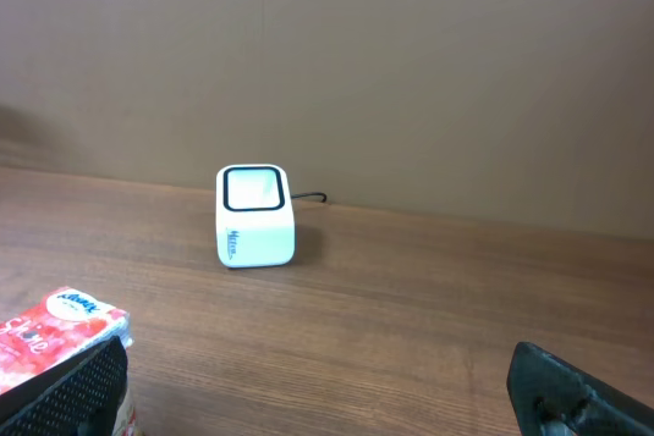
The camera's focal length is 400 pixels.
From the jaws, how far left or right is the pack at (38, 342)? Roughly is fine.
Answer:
6 inches left.
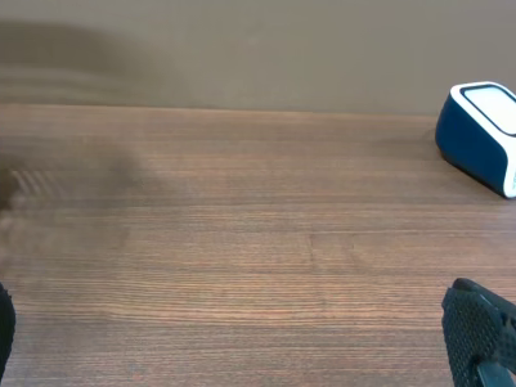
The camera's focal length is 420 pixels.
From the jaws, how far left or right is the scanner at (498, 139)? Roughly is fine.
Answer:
11 inches right.
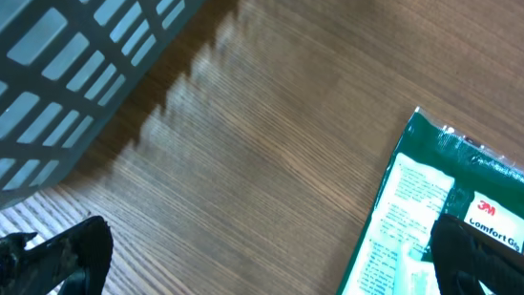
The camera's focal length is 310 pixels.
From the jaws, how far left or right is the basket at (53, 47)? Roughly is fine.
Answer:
4 inches left.
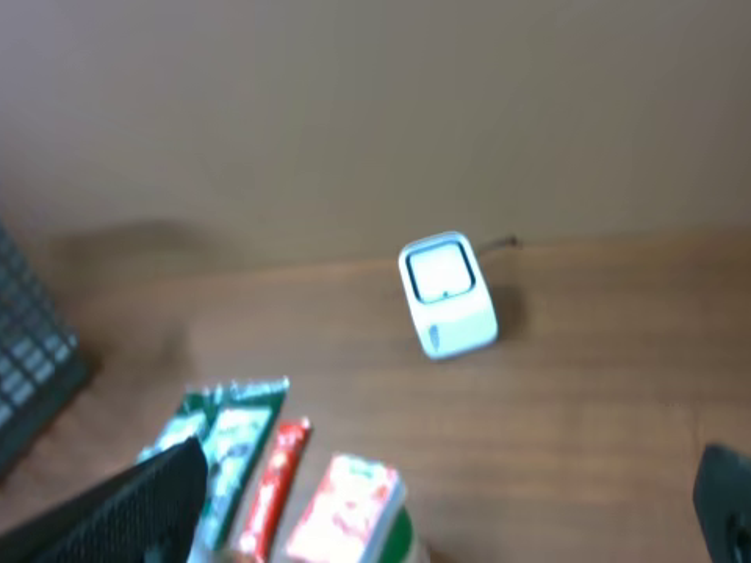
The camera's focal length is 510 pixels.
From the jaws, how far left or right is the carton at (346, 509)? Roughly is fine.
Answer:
3 inches left.
